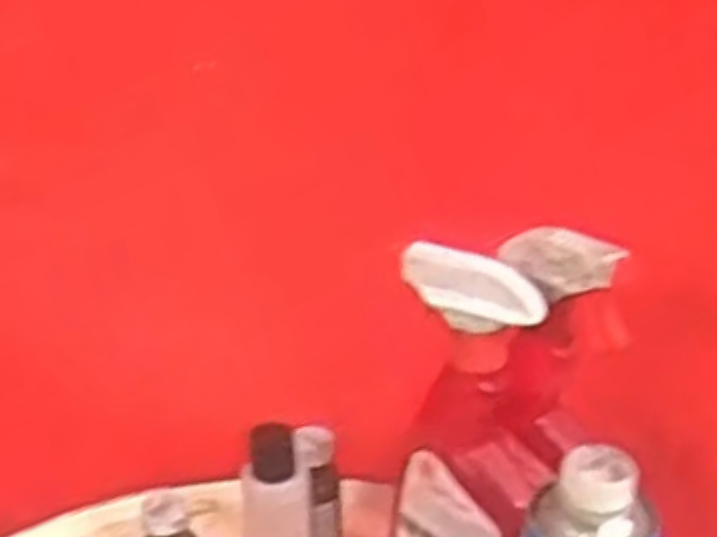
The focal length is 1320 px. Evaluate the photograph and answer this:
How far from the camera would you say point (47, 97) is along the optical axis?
813mm

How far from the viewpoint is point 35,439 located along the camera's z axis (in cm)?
93.5

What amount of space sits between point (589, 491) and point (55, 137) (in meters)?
0.406

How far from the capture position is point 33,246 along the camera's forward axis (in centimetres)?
87.3

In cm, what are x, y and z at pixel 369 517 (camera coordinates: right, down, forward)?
(0.7, 16.3, 85.3)

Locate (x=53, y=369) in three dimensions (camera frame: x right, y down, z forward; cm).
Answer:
(-21.4, 7.0, 91.1)

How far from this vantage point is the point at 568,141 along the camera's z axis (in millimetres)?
826

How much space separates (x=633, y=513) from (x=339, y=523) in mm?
252

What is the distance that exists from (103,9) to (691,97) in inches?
14.06

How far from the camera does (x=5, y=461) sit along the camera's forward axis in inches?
37.14

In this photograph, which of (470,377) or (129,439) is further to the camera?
(129,439)

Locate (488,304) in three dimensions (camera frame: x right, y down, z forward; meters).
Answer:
(0.067, 0.019, 0.691)

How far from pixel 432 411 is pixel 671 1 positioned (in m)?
0.269

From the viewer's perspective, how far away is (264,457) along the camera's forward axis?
752 mm

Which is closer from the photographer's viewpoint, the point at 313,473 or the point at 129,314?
the point at 313,473

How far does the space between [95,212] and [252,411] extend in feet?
0.565

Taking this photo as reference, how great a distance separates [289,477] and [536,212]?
0.246 metres

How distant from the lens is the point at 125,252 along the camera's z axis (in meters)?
0.866

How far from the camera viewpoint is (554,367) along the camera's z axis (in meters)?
0.760

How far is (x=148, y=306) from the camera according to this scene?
34.73 inches
